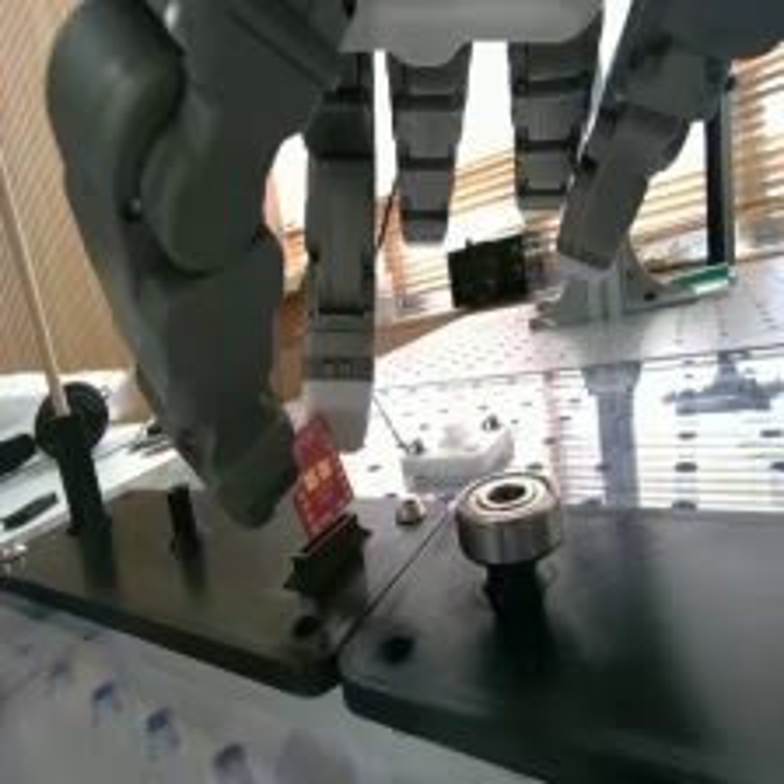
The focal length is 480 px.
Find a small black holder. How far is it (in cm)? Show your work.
Position in the image: (337, 554)
Opposite edges: (293, 590), (362, 530)
Apparent span = sqrt((362 - 293)**2 + (590 - 530)**2) = 91 px
Physical span ~ 2.5 cm
Distance from the camera = focal length * physical span / apparent span = 480 * 2.5 / 91 = 13.2 cm
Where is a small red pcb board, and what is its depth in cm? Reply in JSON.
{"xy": [323, 509], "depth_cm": 13.6}
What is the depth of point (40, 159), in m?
2.19
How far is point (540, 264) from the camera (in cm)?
245.2
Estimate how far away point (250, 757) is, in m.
0.09
